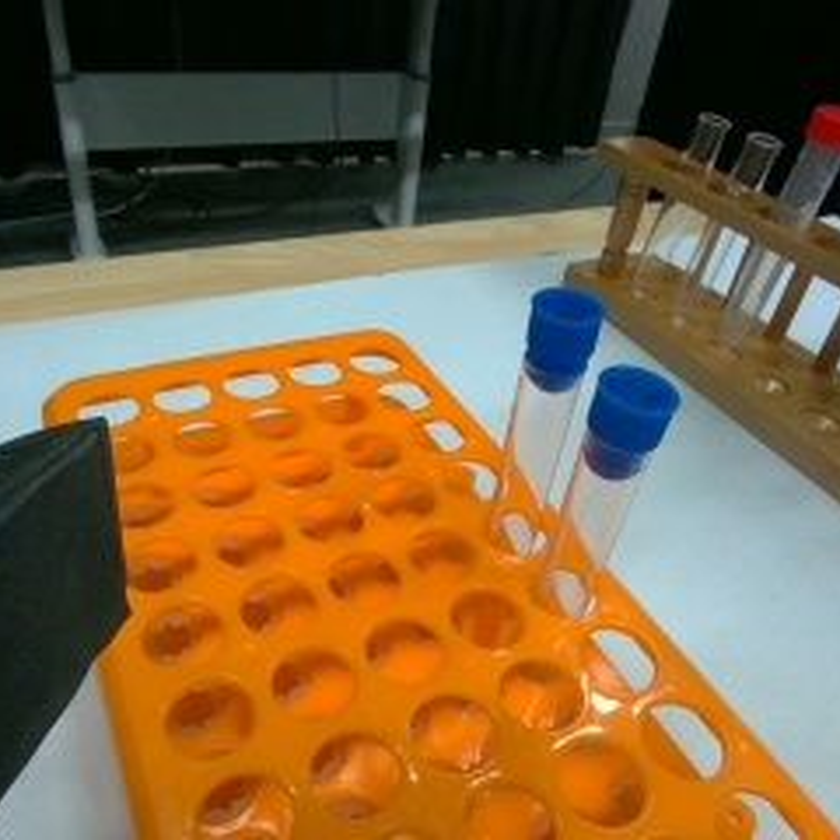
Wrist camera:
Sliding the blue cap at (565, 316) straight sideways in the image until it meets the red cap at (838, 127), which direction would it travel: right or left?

right

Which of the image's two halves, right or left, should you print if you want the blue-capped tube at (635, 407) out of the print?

left

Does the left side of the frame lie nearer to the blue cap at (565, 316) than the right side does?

no

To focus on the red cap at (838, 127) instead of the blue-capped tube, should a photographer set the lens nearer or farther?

farther

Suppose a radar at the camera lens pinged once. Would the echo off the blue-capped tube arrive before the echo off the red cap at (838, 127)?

yes

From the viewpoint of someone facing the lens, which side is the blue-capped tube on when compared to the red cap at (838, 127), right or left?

right

